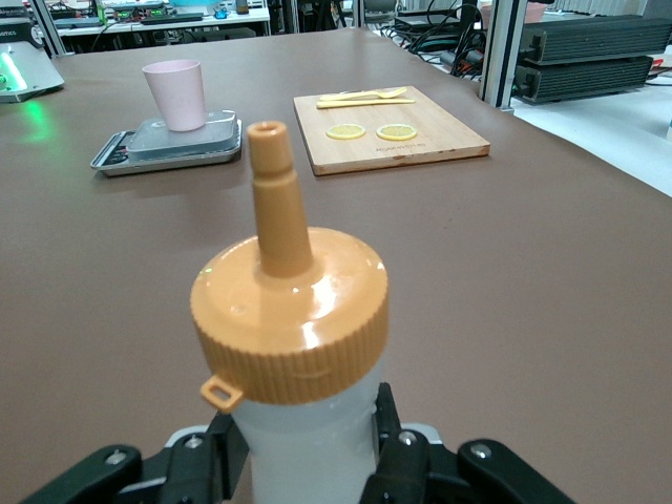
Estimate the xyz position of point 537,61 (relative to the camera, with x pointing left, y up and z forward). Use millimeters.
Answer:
(-355, 344, 721)

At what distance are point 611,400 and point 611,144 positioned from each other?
47.8 centimetres

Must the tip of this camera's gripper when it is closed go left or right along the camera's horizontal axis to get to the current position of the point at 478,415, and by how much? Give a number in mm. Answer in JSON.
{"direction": "right", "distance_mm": 95}

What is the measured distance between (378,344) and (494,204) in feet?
1.260

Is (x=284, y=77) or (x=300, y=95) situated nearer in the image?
(x=300, y=95)

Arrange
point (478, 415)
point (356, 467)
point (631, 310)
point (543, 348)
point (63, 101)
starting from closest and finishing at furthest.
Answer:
point (356, 467), point (478, 415), point (543, 348), point (631, 310), point (63, 101)

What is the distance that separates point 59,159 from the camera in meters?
0.634

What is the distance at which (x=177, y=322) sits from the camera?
32.2 centimetres

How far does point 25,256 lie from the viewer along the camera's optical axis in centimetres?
41.2

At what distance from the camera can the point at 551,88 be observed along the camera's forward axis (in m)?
0.743

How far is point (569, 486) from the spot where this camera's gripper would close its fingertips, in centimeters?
15.0

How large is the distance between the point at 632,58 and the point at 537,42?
0.198 metres

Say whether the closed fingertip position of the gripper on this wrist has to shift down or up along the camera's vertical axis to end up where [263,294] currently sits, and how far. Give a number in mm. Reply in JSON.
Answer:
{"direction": "up", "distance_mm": 50}

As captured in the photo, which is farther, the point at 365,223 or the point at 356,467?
the point at 365,223

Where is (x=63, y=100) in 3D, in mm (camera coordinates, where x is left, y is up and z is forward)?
(652, 364, 954)

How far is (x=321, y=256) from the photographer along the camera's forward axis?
0.355 feet

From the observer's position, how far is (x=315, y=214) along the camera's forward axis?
1.464 ft

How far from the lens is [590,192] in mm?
454

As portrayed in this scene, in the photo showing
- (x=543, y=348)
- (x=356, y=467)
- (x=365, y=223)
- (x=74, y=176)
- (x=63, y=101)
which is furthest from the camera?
(x=63, y=101)

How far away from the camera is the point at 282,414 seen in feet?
0.331

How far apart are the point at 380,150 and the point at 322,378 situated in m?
0.483

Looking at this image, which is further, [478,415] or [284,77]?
[284,77]

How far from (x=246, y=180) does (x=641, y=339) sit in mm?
443

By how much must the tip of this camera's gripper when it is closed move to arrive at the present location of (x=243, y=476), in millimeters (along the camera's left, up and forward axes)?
(42, -63, 59)

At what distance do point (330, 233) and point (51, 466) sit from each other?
0.234 m

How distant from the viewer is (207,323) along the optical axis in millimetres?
96

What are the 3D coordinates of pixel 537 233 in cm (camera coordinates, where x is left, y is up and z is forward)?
(-19.4, 2.0, 39.4)
